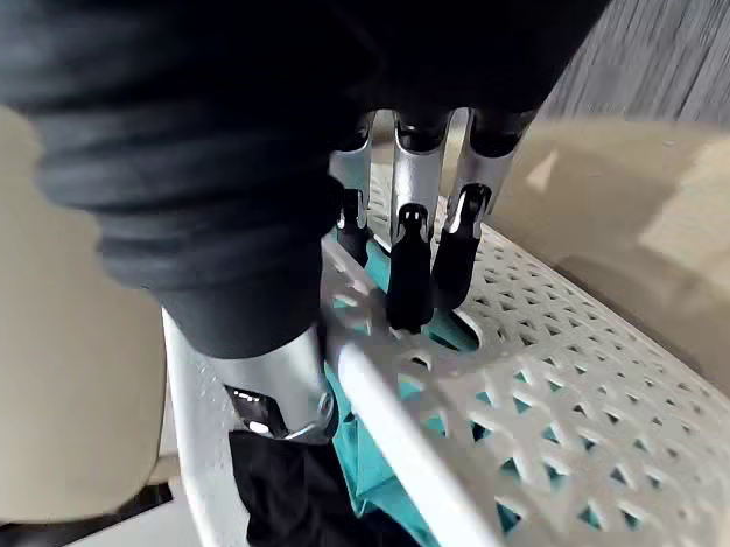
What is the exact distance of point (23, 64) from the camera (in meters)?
0.035

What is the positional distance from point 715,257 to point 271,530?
340 mm

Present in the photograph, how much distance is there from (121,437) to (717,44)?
493 millimetres

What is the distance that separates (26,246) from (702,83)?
413 mm

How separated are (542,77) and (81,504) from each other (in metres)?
0.486

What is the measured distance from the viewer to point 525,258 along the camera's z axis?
0.625 ft

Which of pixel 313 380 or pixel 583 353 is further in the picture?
pixel 583 353

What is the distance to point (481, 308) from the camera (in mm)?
144

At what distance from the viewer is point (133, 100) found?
0.039 metres

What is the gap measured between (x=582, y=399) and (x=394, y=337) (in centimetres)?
7.1

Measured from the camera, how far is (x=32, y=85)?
0.037 metres

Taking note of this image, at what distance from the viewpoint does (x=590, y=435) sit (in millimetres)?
109

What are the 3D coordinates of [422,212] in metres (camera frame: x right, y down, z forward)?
(0.019, -0.020, 0.118)

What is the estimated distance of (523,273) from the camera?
185 millimetres

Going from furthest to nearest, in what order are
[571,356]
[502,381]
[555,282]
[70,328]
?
[70,328] > [555,282] > [571,356] > [502,381]

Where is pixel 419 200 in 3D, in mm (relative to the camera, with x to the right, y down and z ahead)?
(18, -24, 118)

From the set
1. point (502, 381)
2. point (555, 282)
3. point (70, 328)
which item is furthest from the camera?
point (70, 328)

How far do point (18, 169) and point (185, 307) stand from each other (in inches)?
11.26

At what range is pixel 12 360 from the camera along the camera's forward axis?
282mm

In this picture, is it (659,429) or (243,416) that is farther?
(659,429)

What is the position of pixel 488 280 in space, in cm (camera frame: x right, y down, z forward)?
(5.9, 0.3, 16.9)

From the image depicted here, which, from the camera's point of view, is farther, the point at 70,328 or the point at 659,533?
the point at 70,328

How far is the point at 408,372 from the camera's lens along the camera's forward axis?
0.097m
